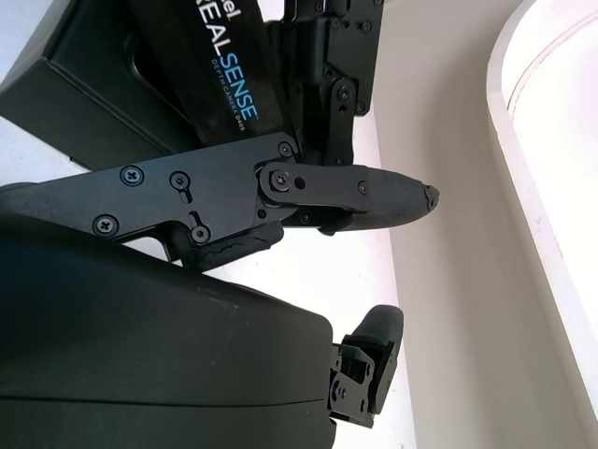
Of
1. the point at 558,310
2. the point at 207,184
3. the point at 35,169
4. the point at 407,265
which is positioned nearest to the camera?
the point at 207,184

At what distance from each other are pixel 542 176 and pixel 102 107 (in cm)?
77.6

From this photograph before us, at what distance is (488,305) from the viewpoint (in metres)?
0.632

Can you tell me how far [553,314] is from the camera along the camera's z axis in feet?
1.765

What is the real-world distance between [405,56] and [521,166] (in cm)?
45.1

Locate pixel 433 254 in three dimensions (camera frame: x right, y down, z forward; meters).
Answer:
(0.243, 0.057, 0.707)

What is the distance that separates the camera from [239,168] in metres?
0.084

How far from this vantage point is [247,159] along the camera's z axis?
0.086m

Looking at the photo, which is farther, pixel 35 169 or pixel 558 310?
pixel 558 310

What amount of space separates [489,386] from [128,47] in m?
0.668

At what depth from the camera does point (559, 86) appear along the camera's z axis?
74.8 cm

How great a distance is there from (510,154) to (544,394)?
0.382 meters

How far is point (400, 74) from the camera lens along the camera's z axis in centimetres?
89.4

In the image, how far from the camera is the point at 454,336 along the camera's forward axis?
0.641m

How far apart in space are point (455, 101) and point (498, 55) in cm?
12.4

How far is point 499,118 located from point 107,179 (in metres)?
0.716

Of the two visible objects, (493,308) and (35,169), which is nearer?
(35,169)

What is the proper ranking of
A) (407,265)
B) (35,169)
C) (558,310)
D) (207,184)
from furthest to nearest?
(407,265) → (558,310) → (35,169) → (207,184)

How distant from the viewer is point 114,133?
0.457 feet

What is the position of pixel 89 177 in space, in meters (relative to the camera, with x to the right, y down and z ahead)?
(-0.039, -0.009, 0.066)

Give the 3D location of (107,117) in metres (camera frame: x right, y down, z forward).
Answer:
(-0.073, -0.039, 0.133)

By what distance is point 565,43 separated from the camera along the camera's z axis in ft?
2.516

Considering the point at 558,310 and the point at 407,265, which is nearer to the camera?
the point at 558,310
